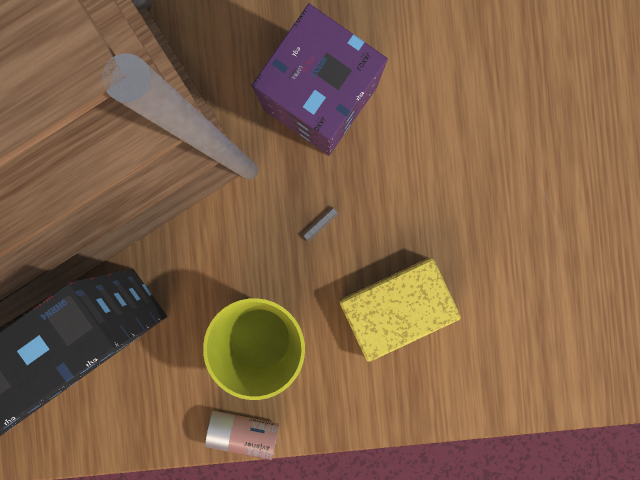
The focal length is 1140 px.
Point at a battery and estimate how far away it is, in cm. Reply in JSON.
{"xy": [241, 435], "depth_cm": 100.4}
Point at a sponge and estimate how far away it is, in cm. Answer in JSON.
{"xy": [399, 309], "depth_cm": 99.9}
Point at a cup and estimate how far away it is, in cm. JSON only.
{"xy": [254, 349], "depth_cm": 103.2}
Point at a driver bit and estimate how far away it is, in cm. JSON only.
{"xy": [320, 224], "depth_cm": 102.6}
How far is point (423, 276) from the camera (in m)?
0.999
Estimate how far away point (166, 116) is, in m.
0.454
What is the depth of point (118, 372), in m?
1.036
